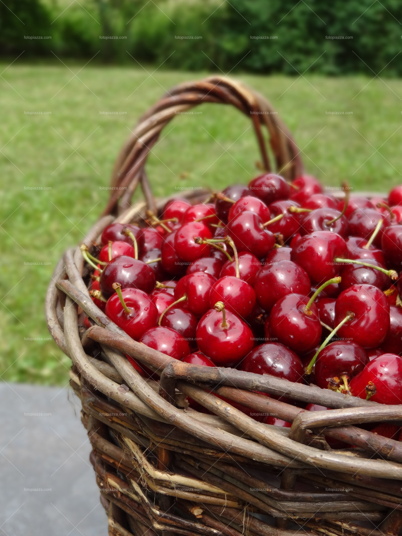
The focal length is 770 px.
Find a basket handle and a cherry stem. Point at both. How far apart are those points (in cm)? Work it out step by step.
Basket handle: at (187, 102), depth ≈ 40.7 cm
Cherry stem: at (369, 265), depth ≈ 32.2 cm
Difference across the image ≈ 11.6 cm
Depth difference = 40.7 - 32.2 = 8.5 cm
Distance = √(difference across the image² + depth difference²) = √(11.6² + 8.5²) = 14.4 cm
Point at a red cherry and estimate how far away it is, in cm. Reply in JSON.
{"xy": [364, 315], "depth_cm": 29.8}
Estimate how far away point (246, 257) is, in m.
0.342
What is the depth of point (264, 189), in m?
0.387
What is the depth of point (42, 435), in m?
0.465
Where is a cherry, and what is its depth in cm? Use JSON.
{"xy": [274, 361], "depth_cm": 28.5}
